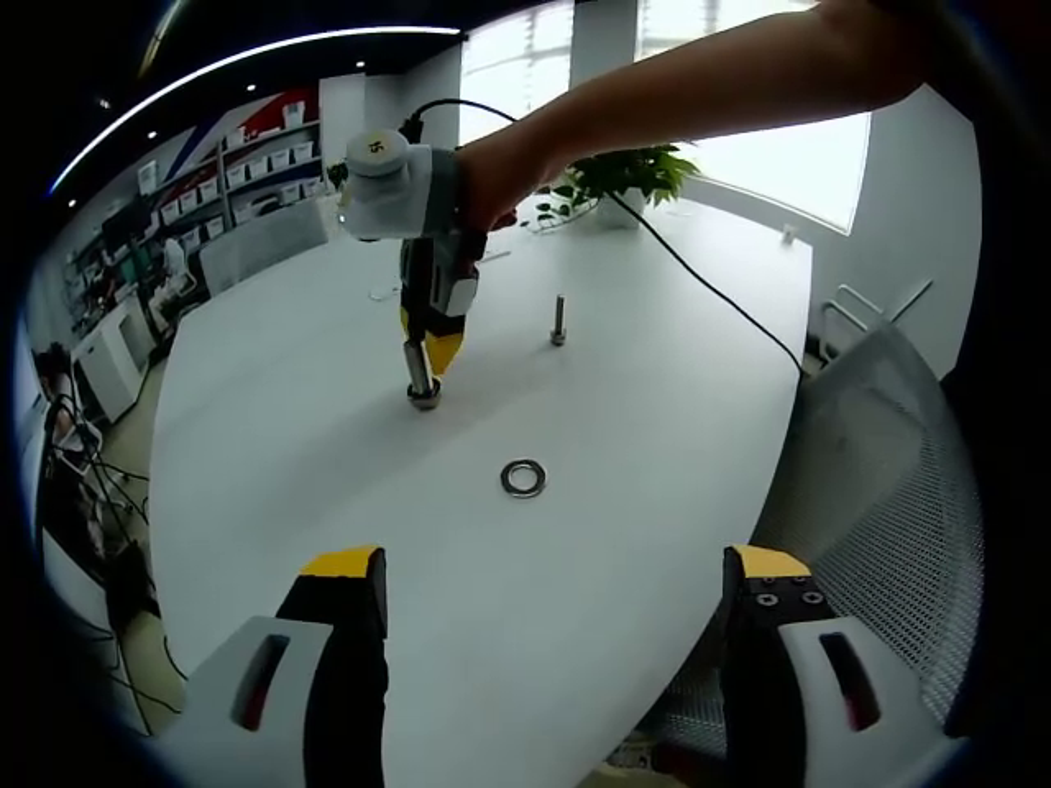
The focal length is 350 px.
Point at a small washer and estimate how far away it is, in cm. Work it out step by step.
Pixel: (513, 467)
Edges: (501, 478), (546, 478)
Span in the image = 546 - 501 = 45 px
True span ≈ 3.4 cm
Distance from the camera = focal length × true span / span in the image = 350 × 3.4 / 45 = 26.4 cm
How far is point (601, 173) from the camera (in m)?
0.723
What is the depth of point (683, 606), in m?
0.183
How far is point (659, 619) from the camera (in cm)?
17.8
